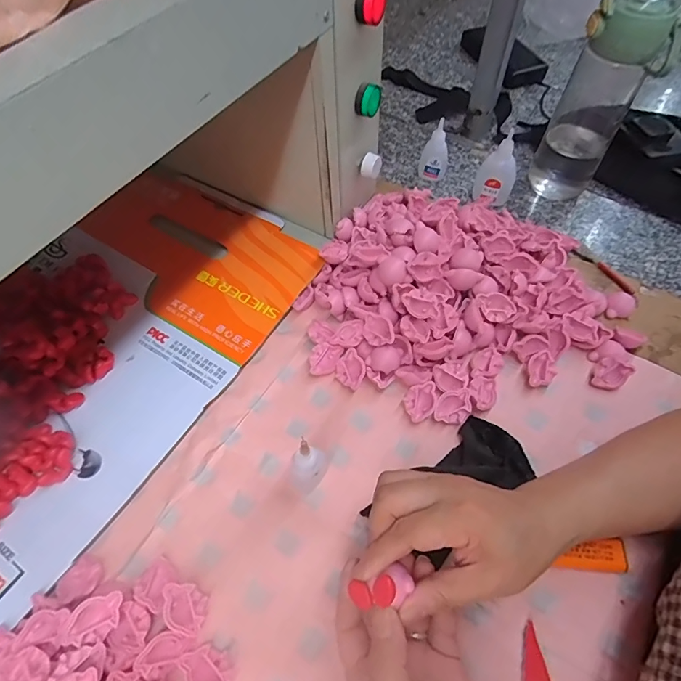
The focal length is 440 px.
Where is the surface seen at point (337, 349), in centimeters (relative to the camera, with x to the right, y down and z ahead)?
(-0.3, 0.9, 41.8)

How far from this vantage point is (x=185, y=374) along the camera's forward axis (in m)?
0.404

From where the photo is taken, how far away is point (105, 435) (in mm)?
376

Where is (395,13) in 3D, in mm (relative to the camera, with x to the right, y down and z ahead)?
(98, -586, 785)

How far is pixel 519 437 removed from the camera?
38.1 cm

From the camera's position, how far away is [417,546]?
0.254 meters

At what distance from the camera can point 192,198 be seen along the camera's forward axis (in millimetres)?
523

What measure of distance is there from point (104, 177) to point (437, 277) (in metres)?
0.290

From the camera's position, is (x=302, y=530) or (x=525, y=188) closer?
(x=302, y=530)

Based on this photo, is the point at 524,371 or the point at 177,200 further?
the point at 177,200

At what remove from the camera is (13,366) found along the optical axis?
1.285 feet

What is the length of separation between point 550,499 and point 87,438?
36.5 centimetres

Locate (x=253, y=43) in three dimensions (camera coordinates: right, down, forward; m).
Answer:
(-0.055, -0.188, 0.276)

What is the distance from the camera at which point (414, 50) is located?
2.342 ft

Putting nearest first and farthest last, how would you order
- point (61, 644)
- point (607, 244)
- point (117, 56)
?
point (117, 56)
point (61, 644)
point (607, 244)

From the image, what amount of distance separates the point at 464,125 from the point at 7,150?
0.559m

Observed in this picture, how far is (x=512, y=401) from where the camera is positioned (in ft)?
1.307

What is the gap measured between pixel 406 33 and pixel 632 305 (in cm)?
60.6

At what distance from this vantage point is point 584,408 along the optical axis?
0.396 metres

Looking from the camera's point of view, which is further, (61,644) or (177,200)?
(177,200)

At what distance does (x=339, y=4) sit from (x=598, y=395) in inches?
15.27

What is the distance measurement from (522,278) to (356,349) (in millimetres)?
171

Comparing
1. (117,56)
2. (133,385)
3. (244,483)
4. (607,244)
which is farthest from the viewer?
(607,244)
